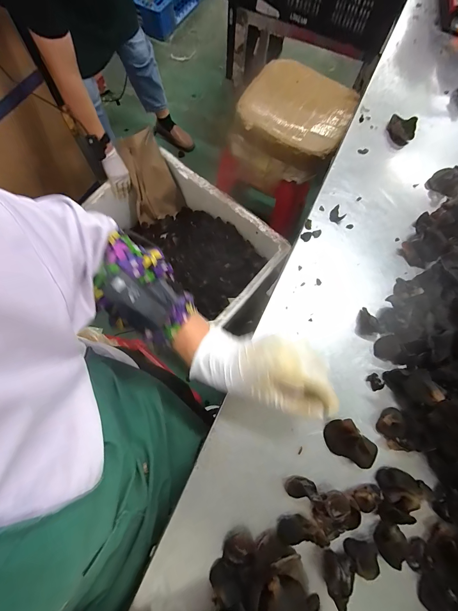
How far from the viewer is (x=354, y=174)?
1.596 feet

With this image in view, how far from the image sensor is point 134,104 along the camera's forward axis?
1.52 meters

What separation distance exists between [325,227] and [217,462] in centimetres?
37.6

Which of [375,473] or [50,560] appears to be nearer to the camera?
[50,560]

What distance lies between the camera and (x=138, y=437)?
35.7 centimetres

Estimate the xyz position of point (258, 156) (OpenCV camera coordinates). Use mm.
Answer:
(92, -459, 853)

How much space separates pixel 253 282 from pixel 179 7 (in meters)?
2.12

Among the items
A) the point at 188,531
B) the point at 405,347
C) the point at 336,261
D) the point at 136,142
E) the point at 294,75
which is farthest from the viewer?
the point at 136,142

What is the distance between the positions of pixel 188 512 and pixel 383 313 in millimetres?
364

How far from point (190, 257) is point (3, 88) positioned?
78.8 centimetres

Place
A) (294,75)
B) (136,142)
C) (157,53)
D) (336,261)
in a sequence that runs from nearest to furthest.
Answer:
(336,261) → (294,75) → (136,142) → (157,53)

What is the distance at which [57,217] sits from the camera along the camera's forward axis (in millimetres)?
237

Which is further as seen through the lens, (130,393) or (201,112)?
(201,112)

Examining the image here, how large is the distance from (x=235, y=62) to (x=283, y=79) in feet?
1.54

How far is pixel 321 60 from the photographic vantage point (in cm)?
171.3

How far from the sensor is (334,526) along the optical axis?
1.035 feet

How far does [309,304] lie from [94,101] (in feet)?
3.92

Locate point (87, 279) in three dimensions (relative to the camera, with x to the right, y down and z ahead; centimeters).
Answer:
(-14.6, -2.6, 28.5)

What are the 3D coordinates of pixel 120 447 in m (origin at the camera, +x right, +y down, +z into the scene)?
(-0.116, 0.153, 0.298)

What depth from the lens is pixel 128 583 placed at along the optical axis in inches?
13.31

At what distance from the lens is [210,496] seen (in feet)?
1.07

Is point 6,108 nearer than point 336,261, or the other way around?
point 336,261

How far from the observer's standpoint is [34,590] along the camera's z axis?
7.41 inches
